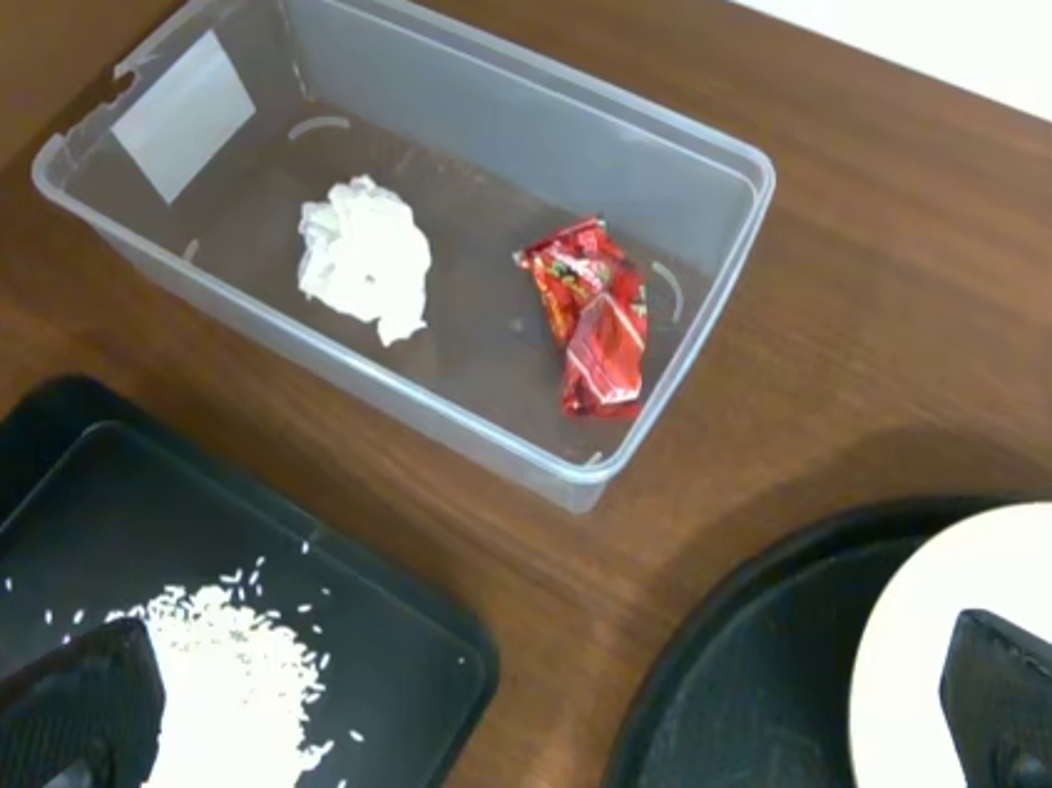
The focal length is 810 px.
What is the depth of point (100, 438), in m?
0.416
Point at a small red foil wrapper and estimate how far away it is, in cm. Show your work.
Position in the image: (575, 262)
Edge pixels: (555, 334), (645, 305)
Size in the image = √((645 − 555)² + (334 − 305)²) = 95 px
Physical size ≈ 5.1 cm
Distance = focal length × physical size ÷ size in the image = 810 × 5.1 ÷ 95 = 43.5 cm
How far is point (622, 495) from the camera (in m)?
0.412
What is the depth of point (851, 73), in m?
0.536
